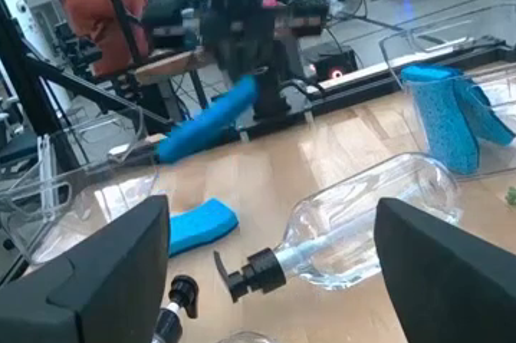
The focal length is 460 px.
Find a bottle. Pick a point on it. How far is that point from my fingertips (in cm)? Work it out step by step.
Where the fingertips would meet: at (272, 227), depth: about 10.9 cm
Bottle: at (325, 254), depth: about 35.3 cm
Ahead = object depth - fingertip depth = 35.3 - 10.9 = 24.4 cm
Right of the fingertips: about 6.5 cm
Down from the fingertips: about 6.2 cm
Total distance = sqrt(ahead^2 + right^2 + down^2) = sqrt(24.4^2 + 6.5^2 + 6.2^2) = 26.0 cm
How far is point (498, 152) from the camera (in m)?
0.450
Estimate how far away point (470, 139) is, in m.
0.446
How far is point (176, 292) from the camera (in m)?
0.353
